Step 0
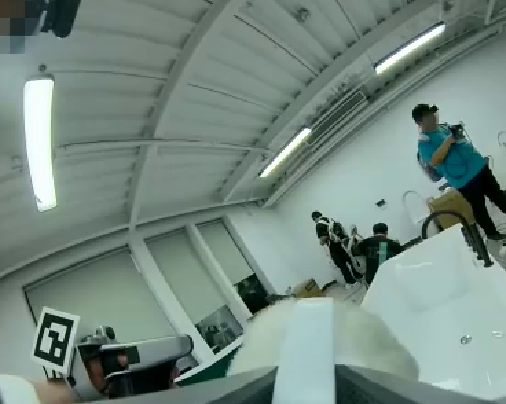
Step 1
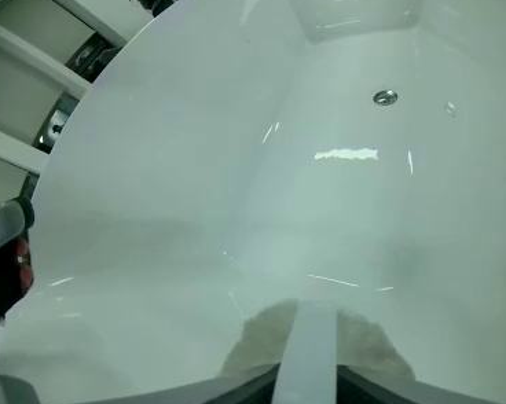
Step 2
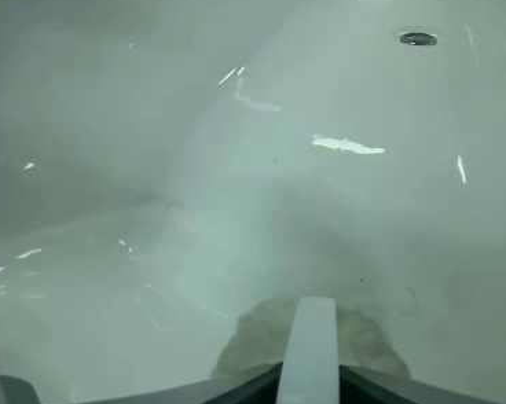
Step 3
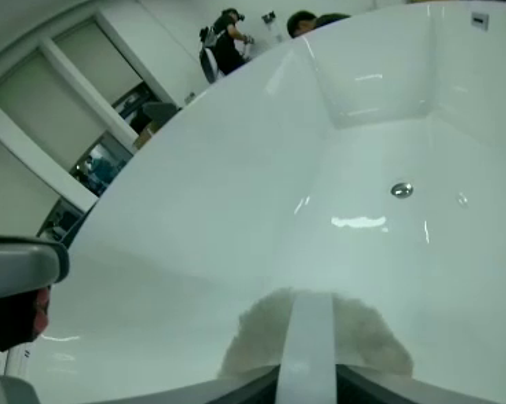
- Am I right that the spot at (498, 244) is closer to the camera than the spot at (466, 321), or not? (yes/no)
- No
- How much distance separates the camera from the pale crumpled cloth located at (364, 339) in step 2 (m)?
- 0.13 m
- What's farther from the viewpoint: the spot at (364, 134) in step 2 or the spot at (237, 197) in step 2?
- The spot at (237, 197) in step 2
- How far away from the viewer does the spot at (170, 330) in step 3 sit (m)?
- 0.43 m
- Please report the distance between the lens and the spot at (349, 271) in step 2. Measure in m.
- 0.17 m
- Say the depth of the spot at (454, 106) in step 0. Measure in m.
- 2.50 m
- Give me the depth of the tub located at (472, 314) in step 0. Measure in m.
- 0.64 m
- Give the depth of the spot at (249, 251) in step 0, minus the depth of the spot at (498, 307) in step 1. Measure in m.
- 3.71 m
